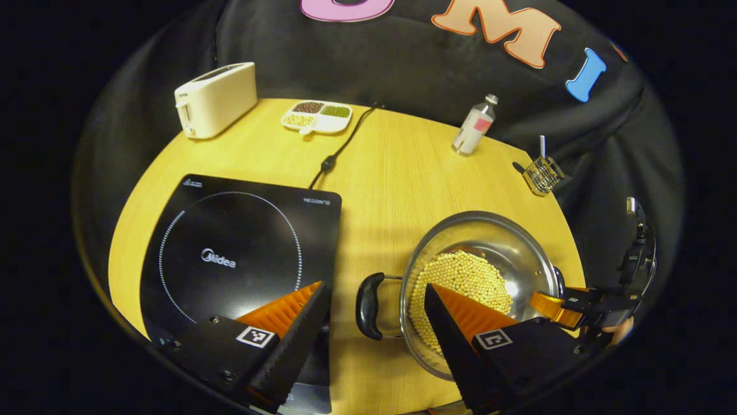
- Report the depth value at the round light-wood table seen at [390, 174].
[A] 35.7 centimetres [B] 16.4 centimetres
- A
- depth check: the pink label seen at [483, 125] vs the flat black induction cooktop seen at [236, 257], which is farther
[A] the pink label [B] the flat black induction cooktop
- A
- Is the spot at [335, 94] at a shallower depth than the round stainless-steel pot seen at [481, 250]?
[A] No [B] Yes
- A
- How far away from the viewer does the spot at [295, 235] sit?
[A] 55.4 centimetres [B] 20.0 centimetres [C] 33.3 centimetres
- B
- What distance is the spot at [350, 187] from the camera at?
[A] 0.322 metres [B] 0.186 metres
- A
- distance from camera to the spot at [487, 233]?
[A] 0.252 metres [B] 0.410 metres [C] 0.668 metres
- A
